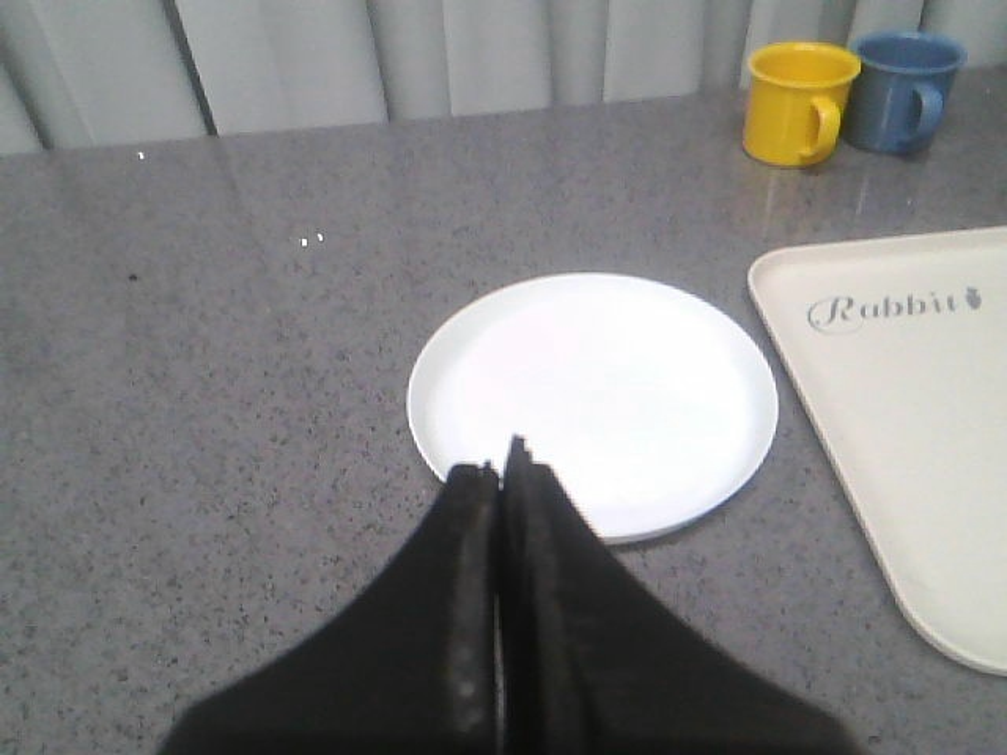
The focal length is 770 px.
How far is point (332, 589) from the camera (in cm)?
34.1
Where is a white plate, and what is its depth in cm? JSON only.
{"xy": [634, 389], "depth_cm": 41.8}
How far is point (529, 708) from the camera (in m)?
0.078
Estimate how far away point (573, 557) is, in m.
0.088
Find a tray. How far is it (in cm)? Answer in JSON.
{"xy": [886, 326], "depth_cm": 43.4}
